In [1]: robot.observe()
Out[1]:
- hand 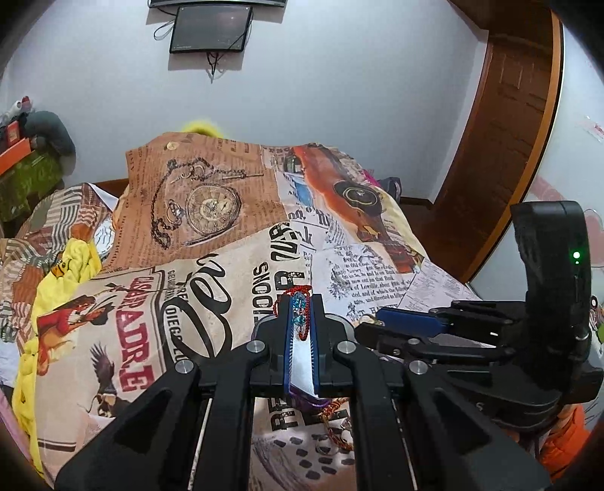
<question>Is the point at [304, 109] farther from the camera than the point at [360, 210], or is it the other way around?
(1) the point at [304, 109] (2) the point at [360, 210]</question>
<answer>(1)</answer>
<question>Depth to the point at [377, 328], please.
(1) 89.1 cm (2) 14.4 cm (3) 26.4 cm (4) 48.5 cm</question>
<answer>(2)</answer>
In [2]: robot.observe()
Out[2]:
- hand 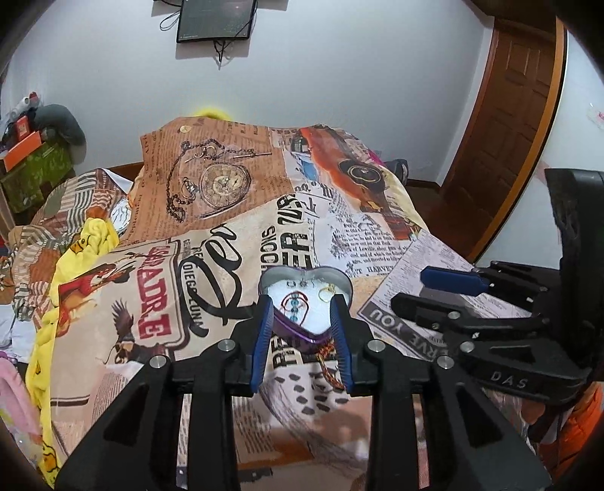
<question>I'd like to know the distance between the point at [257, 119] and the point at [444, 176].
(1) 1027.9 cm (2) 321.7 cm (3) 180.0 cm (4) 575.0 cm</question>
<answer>(3)</answer>
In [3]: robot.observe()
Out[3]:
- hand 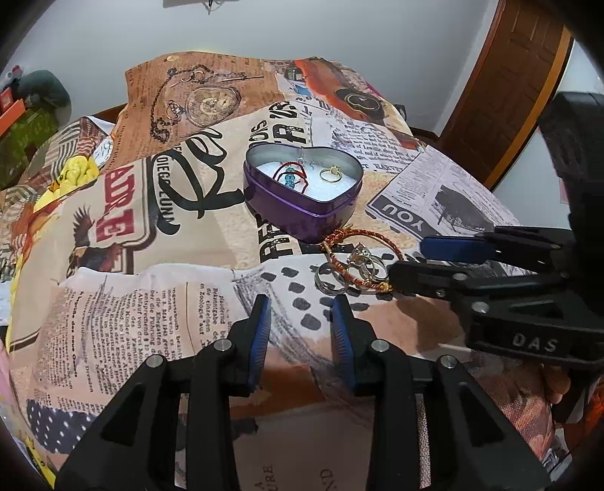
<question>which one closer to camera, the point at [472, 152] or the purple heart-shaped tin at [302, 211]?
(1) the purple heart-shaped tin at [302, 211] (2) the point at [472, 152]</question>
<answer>(1)</answer>
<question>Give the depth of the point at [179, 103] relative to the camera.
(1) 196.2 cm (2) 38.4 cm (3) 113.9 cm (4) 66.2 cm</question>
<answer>(2)</answer>
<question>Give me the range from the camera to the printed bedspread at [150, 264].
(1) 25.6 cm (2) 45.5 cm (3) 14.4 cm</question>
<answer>(3)</answer>
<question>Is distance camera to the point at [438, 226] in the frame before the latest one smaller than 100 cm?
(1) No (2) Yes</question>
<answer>(1)</answer>
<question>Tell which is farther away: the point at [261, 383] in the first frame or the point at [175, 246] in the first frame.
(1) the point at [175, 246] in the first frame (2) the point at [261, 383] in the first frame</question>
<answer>(1)</answer>
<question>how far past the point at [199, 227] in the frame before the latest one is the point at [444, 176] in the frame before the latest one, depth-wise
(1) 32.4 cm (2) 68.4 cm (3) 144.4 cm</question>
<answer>(3)</answer>
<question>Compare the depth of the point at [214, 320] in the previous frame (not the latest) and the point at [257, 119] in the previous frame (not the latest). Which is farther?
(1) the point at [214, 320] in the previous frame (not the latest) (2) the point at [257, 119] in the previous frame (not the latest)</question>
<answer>(2)</answer>
